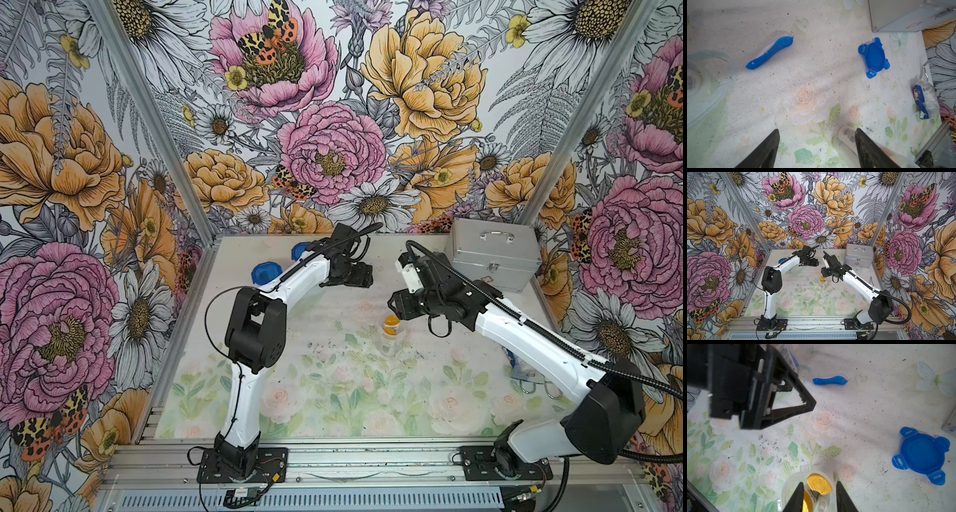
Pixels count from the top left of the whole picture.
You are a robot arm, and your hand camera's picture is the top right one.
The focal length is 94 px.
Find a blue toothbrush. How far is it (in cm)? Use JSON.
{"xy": [770, 52], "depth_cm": 18.6}
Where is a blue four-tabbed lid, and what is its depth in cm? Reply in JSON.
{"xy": [873, 57], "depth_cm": 29.1}
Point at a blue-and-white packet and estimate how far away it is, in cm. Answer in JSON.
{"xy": [922, 100], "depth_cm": 35.5}
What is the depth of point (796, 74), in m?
0.215
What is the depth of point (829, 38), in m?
0.249
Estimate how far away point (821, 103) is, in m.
0.235
